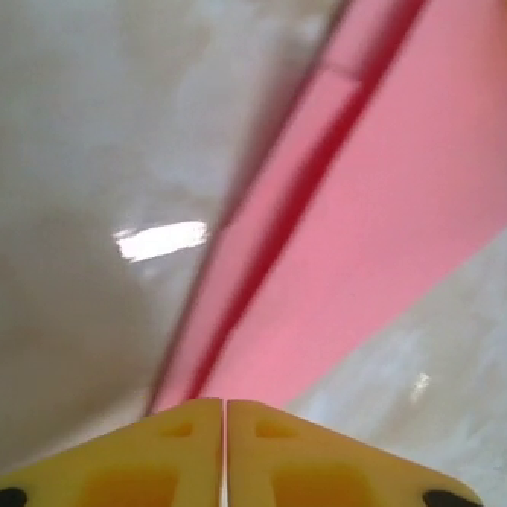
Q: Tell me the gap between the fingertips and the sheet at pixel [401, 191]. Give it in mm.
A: Around 58 mm
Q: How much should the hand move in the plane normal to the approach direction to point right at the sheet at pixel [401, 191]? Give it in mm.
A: Right: 35 mm and up: 22 mm
